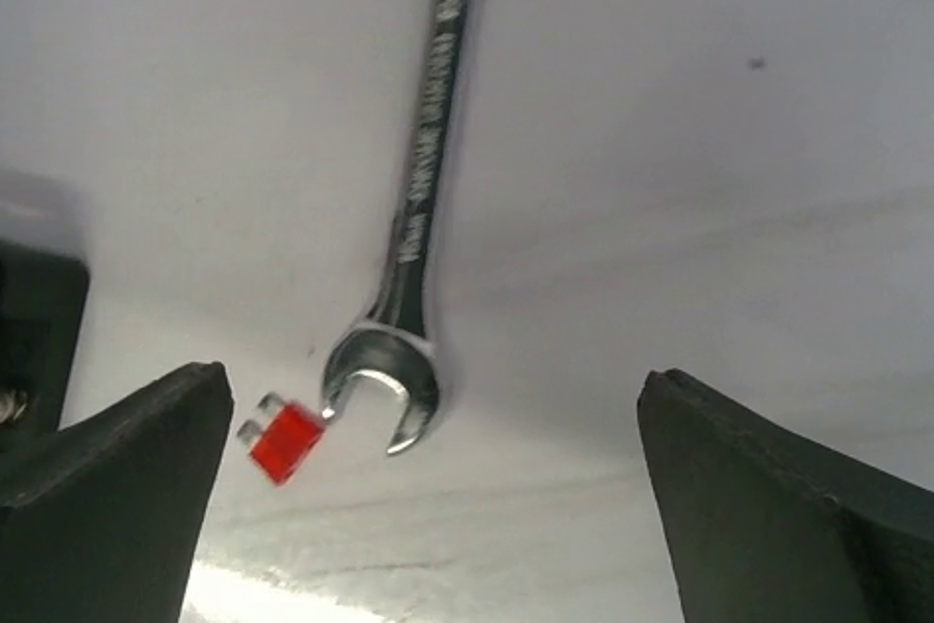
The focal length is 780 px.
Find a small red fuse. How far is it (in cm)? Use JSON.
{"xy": [281, 432], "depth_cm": 20.7}
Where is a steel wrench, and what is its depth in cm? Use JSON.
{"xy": [388, 349], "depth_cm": 19.9}
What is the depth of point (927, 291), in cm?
18.1
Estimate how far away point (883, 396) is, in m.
0.182
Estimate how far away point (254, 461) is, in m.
0.209
